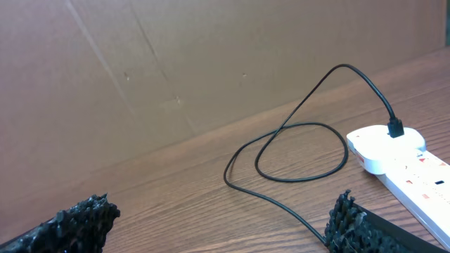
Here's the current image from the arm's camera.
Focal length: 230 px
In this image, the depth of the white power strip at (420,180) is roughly 24.7 cm.
